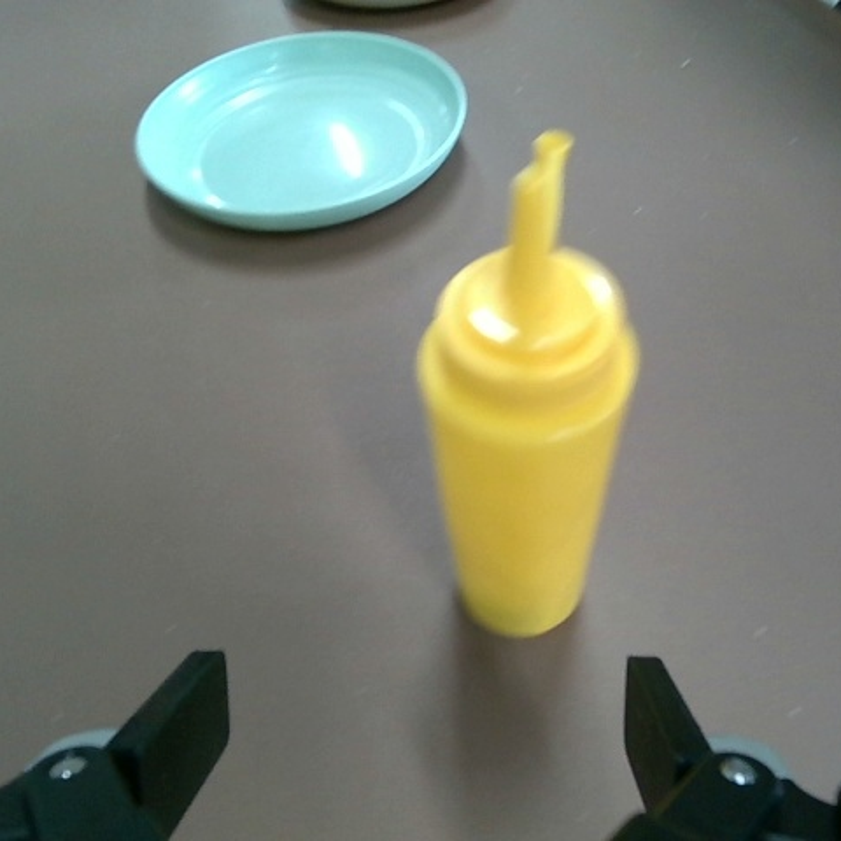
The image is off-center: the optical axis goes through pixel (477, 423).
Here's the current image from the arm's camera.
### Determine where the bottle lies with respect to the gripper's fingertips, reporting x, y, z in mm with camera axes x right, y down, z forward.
21, -73, -35

